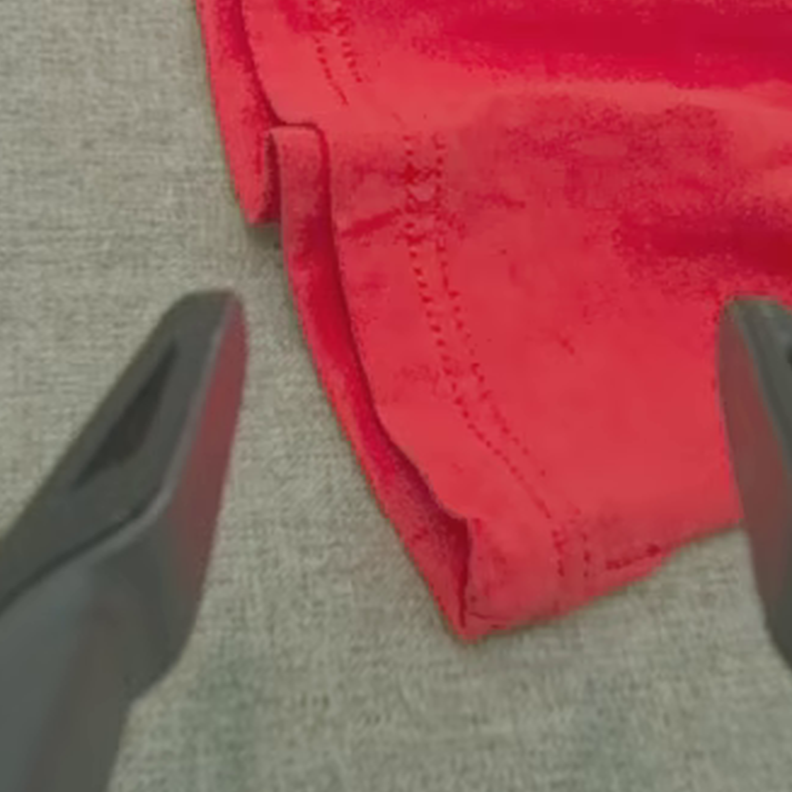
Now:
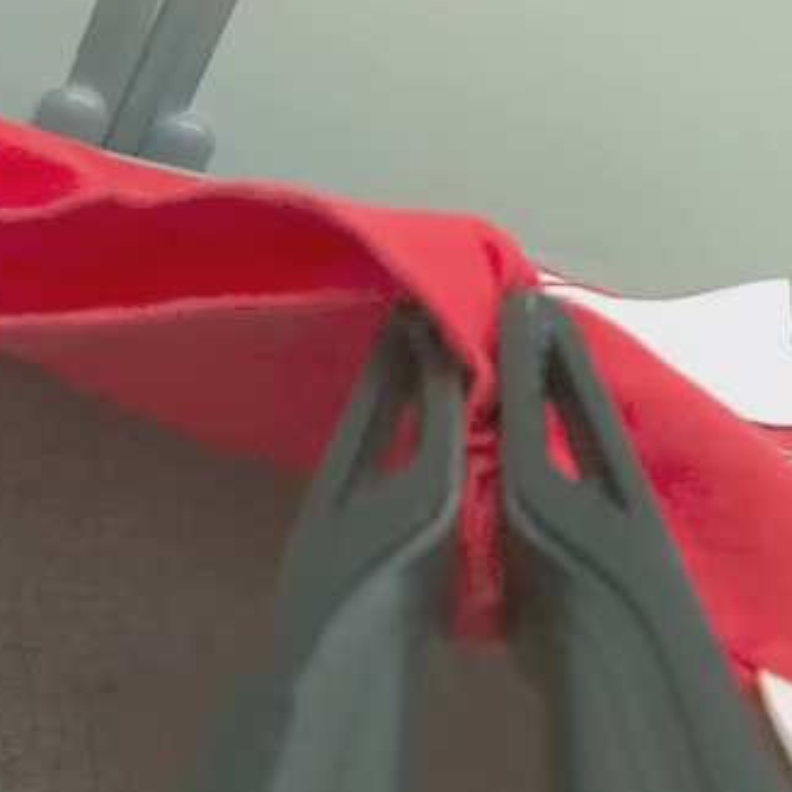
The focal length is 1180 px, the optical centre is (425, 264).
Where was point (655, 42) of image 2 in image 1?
out of view
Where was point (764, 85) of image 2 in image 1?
out of view
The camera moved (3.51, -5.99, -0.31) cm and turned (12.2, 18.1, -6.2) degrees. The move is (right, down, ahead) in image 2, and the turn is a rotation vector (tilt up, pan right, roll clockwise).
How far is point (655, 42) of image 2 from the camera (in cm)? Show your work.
In image 1: out of view, so can't triangulate
Depth by eye ~ 79.7 cm
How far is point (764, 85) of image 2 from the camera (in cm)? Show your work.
In image 1: out of view, so can't triangulate
Depth by eye ~ 85.1 cm
